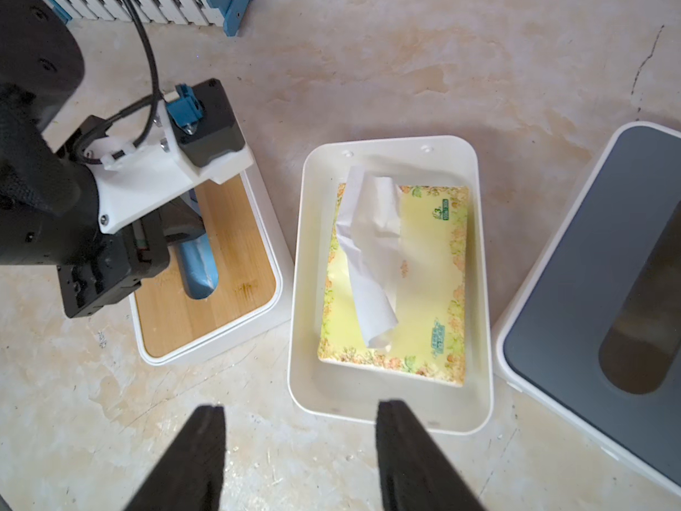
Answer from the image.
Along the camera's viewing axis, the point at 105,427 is 0.33 metres out.
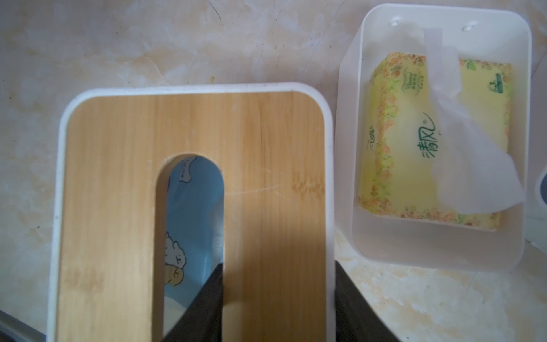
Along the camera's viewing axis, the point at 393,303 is 0.20 metres out.
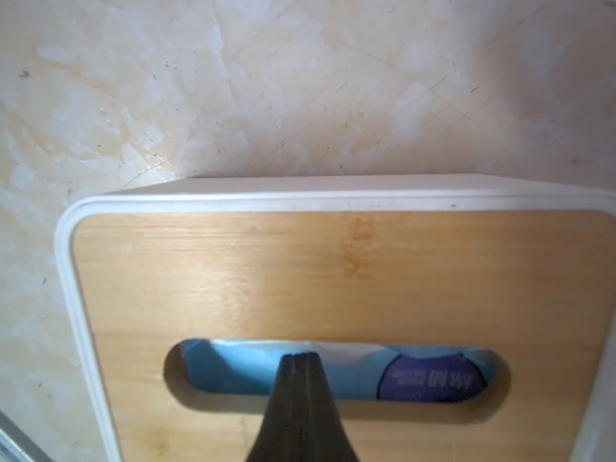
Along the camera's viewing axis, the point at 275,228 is 0.07 metres out.
